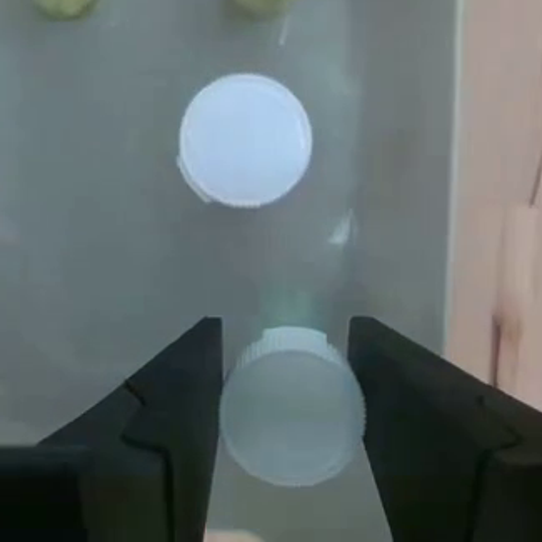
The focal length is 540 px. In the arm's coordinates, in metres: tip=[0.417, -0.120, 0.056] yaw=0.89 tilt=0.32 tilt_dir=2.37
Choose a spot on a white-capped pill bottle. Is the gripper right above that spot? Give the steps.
White-capped pill bottle: pixel (287, 417)
Where the gripper would land: (286, 336)
Gap right in the image ≈ -0.002 m
Gap up in the image ≈ -0.010 m
Image right, in the arm's axes = (cos(yaw), sin(yaw)) = (cos(0.89), sin(0.89)) = (0.629, 0.777)
Image up, in the arm's axes = (-sin(yaw), cos(yaw)) = (-0.777, 0.629)
Move = gap right · image right + gap up · image up = -0.002 · (0.629, 0.777) + (-0.010) · (-0.777, 0.629) = (0.007, -0.008) m
New position = tip + move = (0.417, -0.120) + (0.007, -0.008) = (0.424, -0.128) m
Length of the move = √(0.007² + (-0.008)²) = 0.011 m
Lined up (within 0.02 m)? 0.011 < 0.02, so yes
